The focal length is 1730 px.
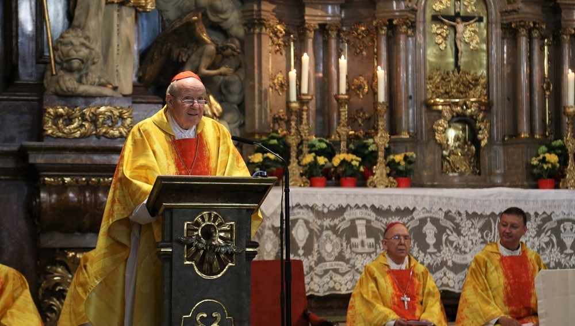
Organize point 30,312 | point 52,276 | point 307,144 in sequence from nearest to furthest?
point 30,312
point 52,276
point 307,144

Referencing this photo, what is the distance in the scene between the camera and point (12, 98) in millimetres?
13414

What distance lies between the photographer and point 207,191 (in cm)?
784

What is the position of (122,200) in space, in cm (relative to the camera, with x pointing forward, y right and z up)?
(884, -84, -19)

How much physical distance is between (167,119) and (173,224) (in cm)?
175

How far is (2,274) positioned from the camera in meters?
10.4

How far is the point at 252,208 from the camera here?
800 centimetres

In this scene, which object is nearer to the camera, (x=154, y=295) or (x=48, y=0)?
(x=154, y=295)

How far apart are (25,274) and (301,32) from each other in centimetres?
843

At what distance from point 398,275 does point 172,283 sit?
496cm

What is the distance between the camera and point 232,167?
927 centimetres

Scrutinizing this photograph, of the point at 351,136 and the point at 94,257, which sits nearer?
the point at 94,257

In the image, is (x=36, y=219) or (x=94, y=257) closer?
(x=94, y=257)

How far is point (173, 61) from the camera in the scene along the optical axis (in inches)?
750

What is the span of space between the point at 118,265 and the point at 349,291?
642 cm

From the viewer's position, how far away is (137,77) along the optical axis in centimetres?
1477

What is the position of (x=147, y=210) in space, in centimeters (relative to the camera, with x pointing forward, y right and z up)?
(837, -68, -23)

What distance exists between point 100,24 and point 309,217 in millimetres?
3015

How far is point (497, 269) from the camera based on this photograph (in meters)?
12.7

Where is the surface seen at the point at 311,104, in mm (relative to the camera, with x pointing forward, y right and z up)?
(20953, 296, 710)

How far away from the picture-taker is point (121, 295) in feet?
30.5

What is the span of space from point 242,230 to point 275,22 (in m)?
12.8

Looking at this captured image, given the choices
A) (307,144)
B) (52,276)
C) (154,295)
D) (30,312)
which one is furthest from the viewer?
(307,144)
